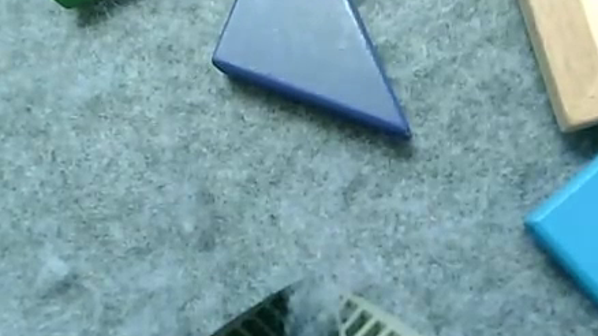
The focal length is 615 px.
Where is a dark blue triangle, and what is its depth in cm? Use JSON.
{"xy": [305, 28], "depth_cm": 13.1}
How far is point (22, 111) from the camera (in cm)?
15.1
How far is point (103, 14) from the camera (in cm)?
14.9
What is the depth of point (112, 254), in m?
0.143
